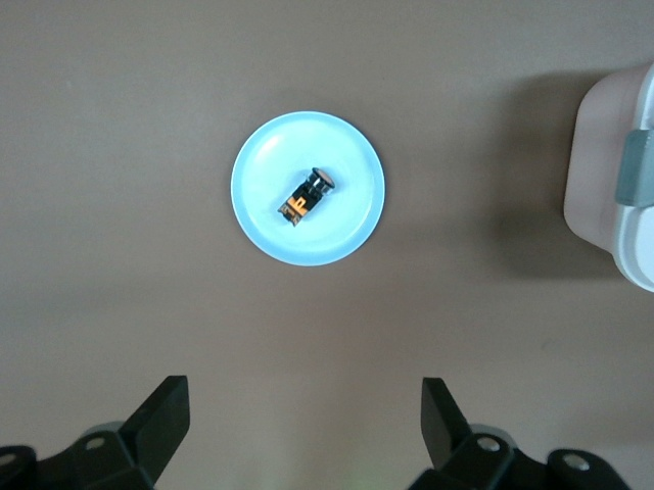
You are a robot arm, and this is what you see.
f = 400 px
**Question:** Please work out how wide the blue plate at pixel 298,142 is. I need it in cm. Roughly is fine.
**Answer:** 19 cm

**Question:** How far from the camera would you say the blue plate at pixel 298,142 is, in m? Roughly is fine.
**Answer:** The camera is 0.47 m from the blue plate at pixel 298,142.

